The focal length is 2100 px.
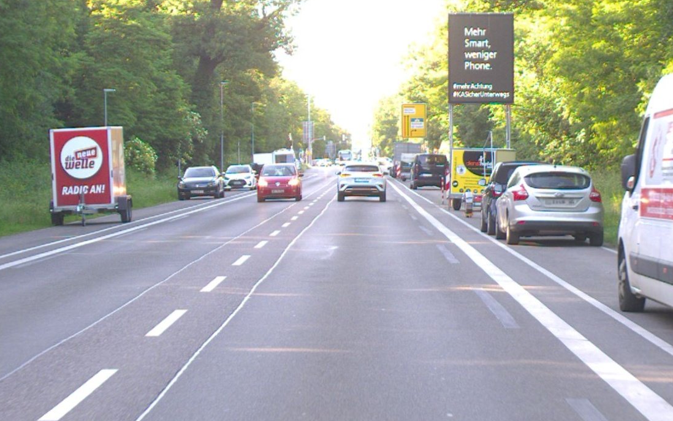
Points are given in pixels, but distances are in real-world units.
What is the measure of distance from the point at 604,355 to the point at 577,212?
21.2 meters

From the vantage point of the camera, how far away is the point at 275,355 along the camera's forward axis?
16.4 m

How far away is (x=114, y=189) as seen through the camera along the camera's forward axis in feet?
181

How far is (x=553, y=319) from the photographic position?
2024 centimetres

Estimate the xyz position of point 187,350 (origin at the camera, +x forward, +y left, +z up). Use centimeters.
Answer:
(1690, 119, -112)

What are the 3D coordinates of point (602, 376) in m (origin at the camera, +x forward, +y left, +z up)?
(15.00, -1.90, -1.18)

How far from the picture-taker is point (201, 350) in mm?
16900

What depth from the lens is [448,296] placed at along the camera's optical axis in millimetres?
23490

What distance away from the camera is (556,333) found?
1855 cm

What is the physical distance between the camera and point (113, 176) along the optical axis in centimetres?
5530

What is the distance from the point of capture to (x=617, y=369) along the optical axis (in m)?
15.6

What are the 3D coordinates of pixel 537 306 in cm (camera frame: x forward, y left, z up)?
(2203, -211, -100)

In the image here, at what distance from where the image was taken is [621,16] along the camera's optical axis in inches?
2696
